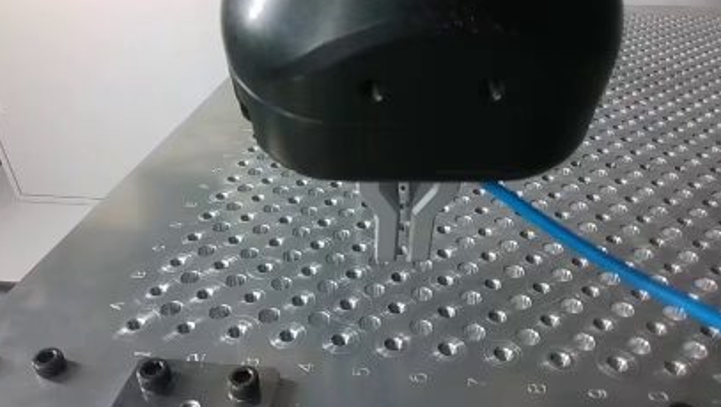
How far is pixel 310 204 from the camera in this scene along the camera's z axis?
288 millimetres

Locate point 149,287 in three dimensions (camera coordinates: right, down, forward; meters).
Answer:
(-0.089, 0.036, 0.228)

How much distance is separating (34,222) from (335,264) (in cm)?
155.3

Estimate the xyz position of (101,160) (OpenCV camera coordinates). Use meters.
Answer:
(-0.711, -0.119, 1.497)

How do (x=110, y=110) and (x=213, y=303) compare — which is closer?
(x=213, y=303)

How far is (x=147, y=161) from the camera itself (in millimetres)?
332

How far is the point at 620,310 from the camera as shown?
0.21 metres

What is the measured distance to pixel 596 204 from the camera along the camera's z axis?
286mm

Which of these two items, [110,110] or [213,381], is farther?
[110,110]

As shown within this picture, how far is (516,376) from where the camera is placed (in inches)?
7.33

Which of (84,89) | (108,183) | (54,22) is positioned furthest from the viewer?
(108,183)

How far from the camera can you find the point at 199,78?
1.33 meters

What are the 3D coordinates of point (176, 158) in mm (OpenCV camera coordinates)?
(-114, -28, 335)

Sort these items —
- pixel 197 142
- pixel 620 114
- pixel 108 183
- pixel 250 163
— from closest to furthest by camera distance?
pixel 250 163
pixel 197 142
pixel 620 114
pixel 108 183

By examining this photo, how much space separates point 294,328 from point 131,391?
0.06 m

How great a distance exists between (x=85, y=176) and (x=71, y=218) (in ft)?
0.41

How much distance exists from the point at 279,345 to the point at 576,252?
0.469 feet

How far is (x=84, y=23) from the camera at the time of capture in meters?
1.29

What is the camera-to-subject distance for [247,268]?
0.24m

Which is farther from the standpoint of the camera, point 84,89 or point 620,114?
point 84,89

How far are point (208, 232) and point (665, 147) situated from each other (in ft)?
0.94

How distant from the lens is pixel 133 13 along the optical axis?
1.26 meters

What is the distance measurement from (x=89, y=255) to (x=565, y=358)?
0.21 m
